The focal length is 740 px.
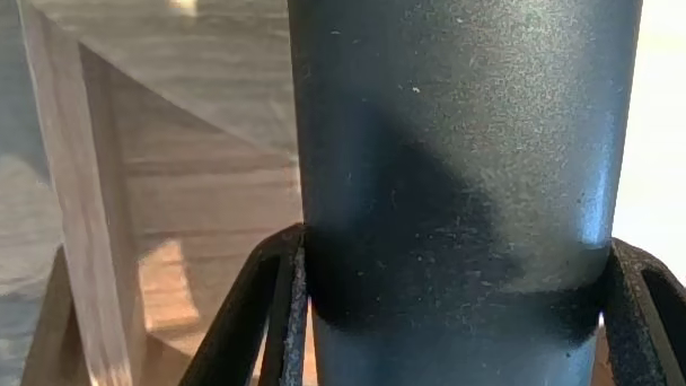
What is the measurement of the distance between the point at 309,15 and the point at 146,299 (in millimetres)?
229

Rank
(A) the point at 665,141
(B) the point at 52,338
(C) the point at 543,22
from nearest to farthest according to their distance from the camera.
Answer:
(C) the point at 543,22 → (A) the point at 665,141 → (B) the point at 52,338

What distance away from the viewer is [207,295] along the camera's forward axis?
12.42 inches

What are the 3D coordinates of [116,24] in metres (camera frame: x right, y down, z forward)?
(-0.050, -0.037, 0.172)

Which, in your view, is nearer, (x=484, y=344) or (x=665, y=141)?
(x=484, y=344)

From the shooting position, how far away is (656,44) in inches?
7.45

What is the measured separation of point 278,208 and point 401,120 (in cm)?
20.9

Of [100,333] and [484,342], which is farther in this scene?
[100,333]

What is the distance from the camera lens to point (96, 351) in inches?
9.49

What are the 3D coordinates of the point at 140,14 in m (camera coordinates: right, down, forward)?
(-0.044, -0.039, 0.172)

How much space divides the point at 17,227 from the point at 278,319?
778mm

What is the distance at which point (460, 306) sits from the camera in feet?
0.353

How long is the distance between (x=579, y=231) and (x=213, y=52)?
0.103m

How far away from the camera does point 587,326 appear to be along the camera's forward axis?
118 millimetres

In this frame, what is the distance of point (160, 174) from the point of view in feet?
0.958

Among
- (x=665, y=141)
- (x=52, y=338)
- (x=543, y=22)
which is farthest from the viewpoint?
(x=52, y=338)

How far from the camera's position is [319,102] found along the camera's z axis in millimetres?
108

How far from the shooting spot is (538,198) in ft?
0.340

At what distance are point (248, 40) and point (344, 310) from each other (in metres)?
0.085

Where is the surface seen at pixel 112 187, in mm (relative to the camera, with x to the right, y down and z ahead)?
(-74, -1, 244)

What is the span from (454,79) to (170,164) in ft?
0.688

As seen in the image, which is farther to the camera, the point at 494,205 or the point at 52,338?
the point at 52,338

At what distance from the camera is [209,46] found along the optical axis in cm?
17.7
